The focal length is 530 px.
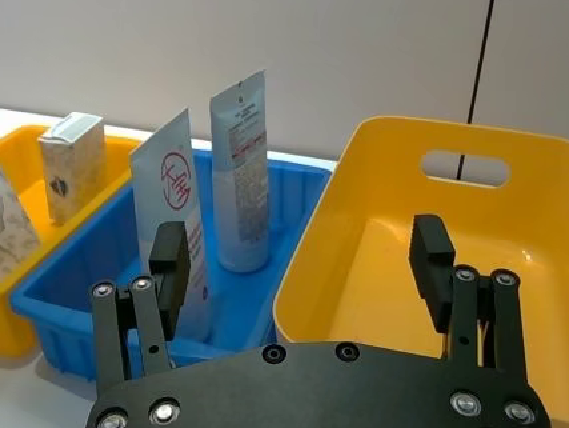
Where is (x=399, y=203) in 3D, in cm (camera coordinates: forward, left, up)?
(47.6, -10.3, 1.0)

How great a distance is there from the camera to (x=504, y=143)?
407 mm

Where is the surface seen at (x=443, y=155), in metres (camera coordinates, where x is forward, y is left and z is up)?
(0.577, -0.175, 0.065)

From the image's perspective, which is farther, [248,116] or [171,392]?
[248,116]

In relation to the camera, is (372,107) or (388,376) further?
(372,107)

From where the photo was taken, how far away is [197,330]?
1.278 feet

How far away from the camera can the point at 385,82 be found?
548 mm

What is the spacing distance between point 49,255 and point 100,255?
0.175ft

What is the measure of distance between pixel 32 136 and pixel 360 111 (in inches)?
14.27

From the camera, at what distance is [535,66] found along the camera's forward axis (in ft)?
1.56

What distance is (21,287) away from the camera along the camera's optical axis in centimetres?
35.7

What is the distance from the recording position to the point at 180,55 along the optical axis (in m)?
0.62

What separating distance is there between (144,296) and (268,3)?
460mm

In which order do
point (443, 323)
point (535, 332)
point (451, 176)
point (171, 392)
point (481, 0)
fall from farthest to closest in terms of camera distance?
point (451, 176) > point (481, 0) > point (535, 332) > point (443, 323) > point (171, 392)

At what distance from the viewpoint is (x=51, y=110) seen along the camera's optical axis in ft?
2.41

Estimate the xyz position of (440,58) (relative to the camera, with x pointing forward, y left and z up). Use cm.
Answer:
(51.1, -15.5, 15.5)

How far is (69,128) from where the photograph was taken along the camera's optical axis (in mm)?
476

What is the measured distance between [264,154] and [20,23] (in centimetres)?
44.7

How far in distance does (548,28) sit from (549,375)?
0.30m

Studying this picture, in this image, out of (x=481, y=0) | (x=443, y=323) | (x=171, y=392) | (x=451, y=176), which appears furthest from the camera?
(x=451, y=176)

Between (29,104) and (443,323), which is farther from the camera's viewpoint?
(29,104)

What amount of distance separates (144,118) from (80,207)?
8.68 inches

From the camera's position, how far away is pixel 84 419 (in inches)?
14.03
